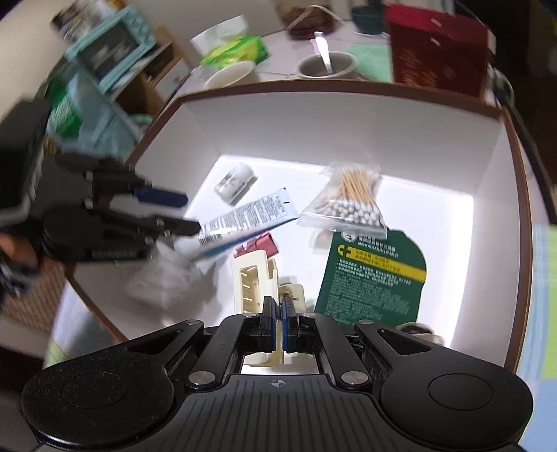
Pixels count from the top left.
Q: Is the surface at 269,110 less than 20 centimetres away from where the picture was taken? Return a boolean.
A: False
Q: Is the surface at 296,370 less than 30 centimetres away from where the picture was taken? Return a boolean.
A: True
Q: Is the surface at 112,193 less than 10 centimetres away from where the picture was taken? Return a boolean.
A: False
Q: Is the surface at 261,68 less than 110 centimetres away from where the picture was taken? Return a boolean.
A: True
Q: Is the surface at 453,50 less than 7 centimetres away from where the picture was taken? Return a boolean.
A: False
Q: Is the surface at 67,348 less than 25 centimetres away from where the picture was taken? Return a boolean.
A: False
